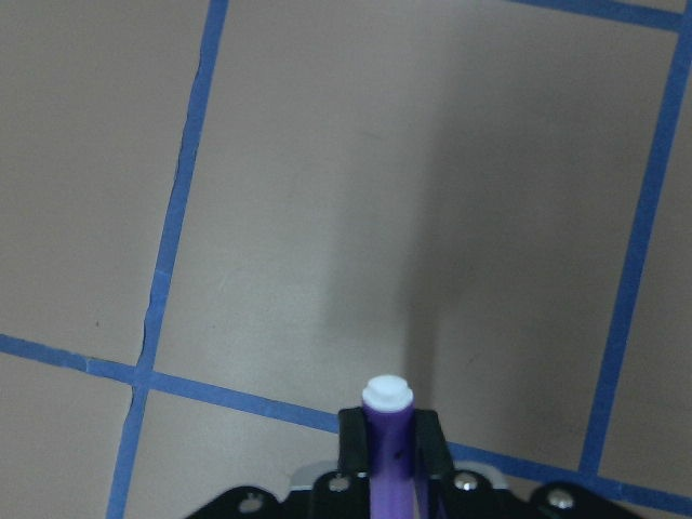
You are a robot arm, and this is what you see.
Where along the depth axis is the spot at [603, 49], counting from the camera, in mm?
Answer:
~254 millimetres
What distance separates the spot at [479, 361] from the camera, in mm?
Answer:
~263 millimetres
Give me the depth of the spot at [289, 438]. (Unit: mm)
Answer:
~271 millimetres
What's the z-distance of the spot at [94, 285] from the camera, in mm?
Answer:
~276 millimetres
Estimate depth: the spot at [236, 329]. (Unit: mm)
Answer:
~271 millimetres
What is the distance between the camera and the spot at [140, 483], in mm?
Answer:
~277 millimetres
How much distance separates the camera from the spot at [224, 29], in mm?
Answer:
~267 millimetres
